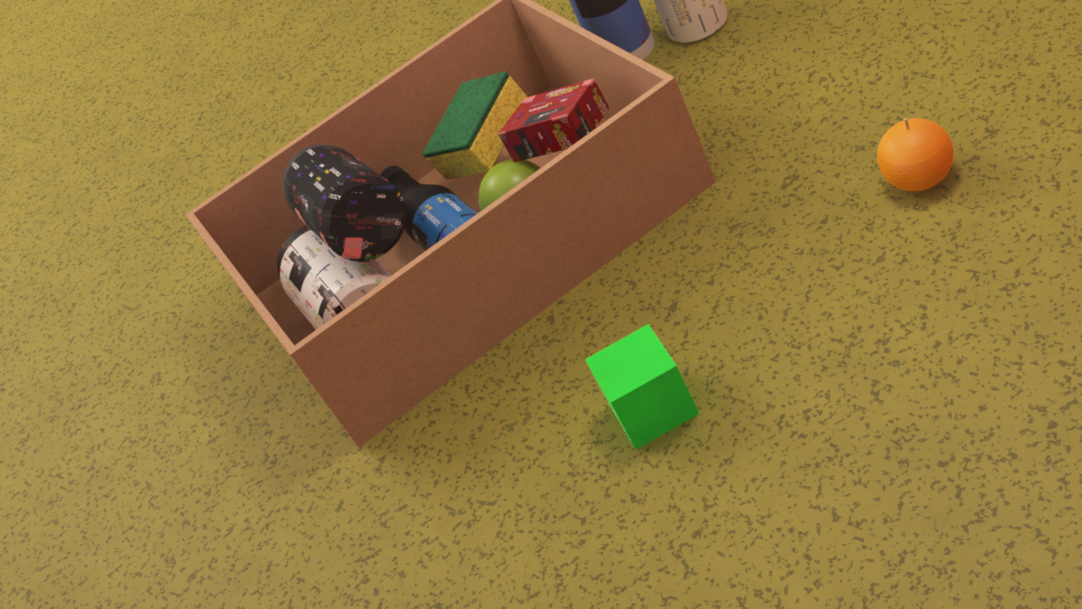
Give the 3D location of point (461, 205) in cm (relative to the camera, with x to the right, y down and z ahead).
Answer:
(-7.4, -9.2, 126.7)

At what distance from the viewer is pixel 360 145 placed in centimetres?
137.8

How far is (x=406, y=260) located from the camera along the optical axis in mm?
1335

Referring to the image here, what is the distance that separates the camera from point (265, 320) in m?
1.144

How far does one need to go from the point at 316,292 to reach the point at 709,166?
0.371 m

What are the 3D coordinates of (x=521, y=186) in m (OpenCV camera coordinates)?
(-0.016, -0.099, 1.137)

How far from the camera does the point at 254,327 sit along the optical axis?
4.458ft

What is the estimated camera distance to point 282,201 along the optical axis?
136.2cm

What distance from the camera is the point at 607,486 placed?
1.028 meters

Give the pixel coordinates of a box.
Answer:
(554, 120)

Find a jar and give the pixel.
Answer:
[344, 202]

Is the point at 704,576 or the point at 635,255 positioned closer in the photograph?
the point at 704,576

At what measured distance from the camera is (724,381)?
105.9 cm

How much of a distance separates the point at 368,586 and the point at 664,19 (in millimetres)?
679

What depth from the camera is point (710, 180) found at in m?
1.234

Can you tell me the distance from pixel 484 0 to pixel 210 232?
513 millimetres

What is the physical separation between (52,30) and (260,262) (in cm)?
100.6

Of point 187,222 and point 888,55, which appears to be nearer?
point 888,55

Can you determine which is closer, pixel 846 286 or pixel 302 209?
pixel 846 286
